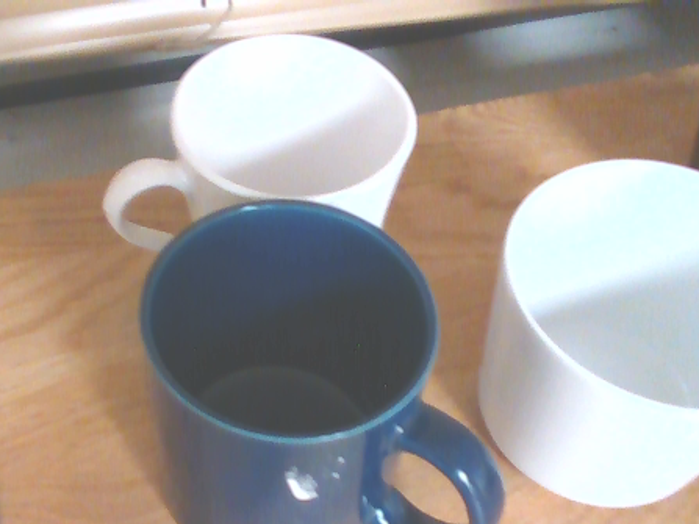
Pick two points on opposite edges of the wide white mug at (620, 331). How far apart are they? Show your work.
Real size ≈ 11.6 cm
Endpoints: (620, 160), (620, 507)
Apparent size = 507 − 160 = 347 px
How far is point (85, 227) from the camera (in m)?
0.39
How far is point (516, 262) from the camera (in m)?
0.32
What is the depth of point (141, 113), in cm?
53.9
